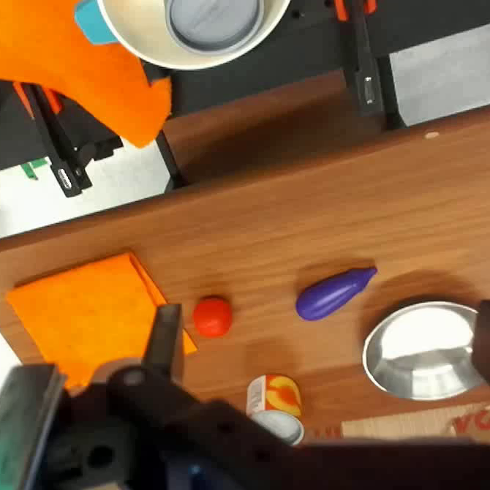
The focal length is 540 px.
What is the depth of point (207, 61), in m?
0.383
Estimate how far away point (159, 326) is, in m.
0.140
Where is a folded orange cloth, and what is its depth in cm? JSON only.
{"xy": [88, 307], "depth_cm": 58.3}
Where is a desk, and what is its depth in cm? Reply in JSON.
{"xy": [469, 197], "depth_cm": 48.8}
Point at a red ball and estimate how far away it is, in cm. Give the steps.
Pixel: (212, 316)
Edges: (210, 295), (210, 338)
Apparent size = 338 - 295 = 43 px
Physical size ~ 4.4 cm
Depth = focal length * physical size / apparent size = 540 * 4.4 / 43 = 55.3 cm
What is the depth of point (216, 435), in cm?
8.9
